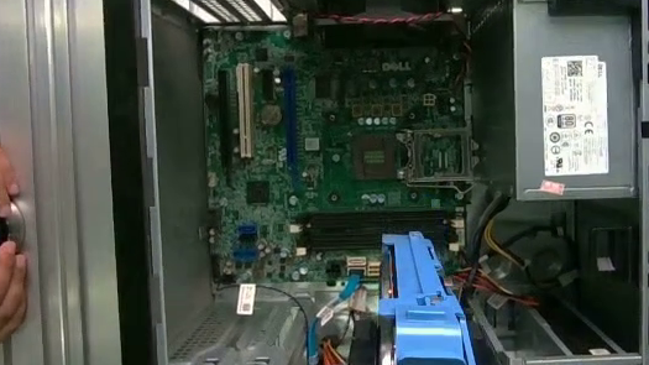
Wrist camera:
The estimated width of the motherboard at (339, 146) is 0.25 metres.
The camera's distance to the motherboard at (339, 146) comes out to 0.46 metres.
